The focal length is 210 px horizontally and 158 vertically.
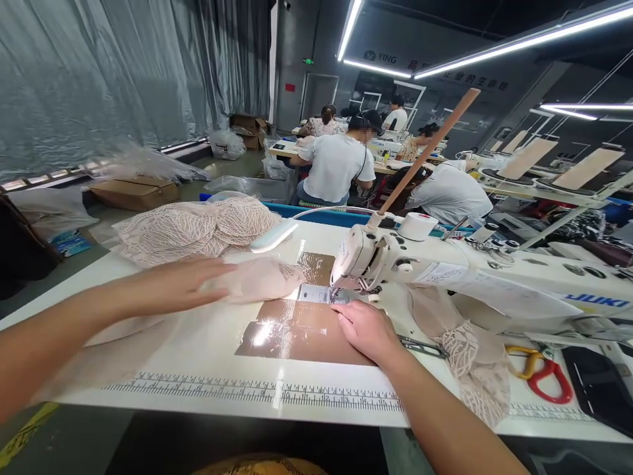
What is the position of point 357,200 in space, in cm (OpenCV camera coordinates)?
(43.4, -50.6, 213.3)

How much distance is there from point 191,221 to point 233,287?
192 millimetres

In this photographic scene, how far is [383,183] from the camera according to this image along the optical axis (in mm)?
1774

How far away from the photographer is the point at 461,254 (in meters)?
0.257

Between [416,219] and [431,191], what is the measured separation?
1.317 metres

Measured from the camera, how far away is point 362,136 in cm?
110.7

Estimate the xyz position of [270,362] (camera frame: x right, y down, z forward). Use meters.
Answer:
(-0.065, 0.233, 0.290)

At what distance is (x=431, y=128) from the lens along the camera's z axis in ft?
6.006

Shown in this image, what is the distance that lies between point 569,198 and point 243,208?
76.4cm

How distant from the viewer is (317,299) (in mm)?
397

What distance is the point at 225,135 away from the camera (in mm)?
2692

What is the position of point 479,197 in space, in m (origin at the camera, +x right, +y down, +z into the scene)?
(1.105, -0.358, 1.347)

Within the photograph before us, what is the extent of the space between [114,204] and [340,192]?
66.16 inches

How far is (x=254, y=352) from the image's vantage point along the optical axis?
29.9 centimetres

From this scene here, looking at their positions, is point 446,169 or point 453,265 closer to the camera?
point 453,265

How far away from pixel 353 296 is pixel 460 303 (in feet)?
0.757

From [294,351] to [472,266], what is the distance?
0.965 ft

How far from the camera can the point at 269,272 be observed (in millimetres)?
431

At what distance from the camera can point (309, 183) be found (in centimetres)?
121.7

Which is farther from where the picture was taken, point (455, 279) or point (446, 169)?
point (446, 169)
